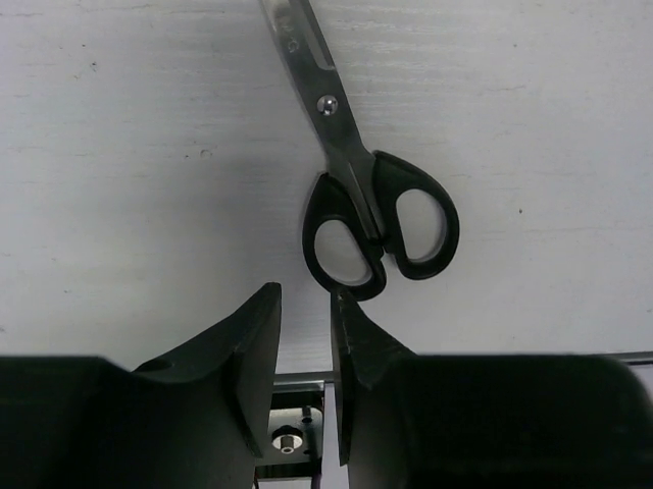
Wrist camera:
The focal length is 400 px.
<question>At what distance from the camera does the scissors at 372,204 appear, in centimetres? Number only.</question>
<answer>15.7</answer>
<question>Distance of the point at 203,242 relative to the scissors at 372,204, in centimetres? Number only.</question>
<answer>7.2</answer>
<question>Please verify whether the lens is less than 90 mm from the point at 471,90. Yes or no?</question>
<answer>No</answer>
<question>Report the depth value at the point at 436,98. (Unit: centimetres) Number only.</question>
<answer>13.7</answer>
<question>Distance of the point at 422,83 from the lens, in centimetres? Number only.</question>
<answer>13.4</answer>
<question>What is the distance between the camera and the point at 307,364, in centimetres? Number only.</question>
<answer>22.2</answer>
